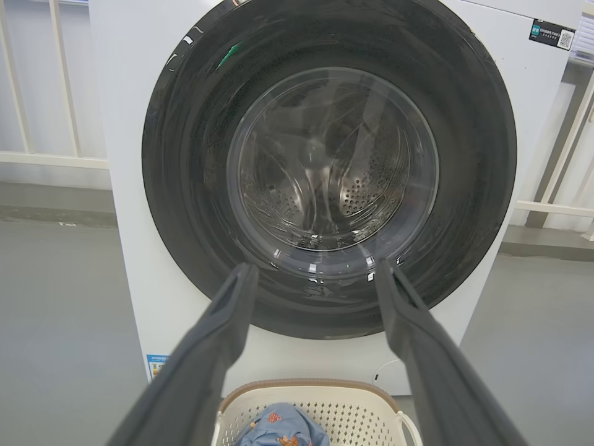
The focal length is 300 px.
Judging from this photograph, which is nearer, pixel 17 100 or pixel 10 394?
pixel 10 394

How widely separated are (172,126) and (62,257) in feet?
2.782

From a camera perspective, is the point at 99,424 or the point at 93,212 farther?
the point at 93,212

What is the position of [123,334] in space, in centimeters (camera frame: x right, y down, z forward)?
(-38.1, 24.5, 70.9)

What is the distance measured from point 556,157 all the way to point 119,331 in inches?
60.33

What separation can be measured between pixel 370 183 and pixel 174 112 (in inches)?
10.53

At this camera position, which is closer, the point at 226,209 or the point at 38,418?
the point at 226,209

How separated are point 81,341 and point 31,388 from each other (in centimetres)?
12.0

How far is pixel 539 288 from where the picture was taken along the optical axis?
99.8 centimetres

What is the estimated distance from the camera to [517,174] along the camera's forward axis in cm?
41.4

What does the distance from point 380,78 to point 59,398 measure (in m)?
0.733

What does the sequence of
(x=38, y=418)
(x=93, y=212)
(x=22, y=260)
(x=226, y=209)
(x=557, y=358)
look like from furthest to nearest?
(x=93, y=212) > (x=22, y=260) > (x=557, y=358) > (x=38, y=418) > (x=226, y=209)

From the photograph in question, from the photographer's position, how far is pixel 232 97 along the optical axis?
34.9cm

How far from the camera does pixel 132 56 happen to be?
13.24 inches

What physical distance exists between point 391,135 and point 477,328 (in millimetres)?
685

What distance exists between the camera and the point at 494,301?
92.8 centimetres

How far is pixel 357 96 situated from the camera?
370 mm

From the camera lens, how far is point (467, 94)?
1.079 ft

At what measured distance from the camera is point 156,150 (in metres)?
0.357

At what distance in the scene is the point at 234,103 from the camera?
1.161ft

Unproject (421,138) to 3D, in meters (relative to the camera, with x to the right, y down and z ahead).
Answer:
(0.158, -0.108, 0.382)

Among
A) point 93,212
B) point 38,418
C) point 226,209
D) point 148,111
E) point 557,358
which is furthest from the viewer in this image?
point 93,212

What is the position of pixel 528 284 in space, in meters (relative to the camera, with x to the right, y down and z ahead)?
(0.817, 0.219, 1.023)
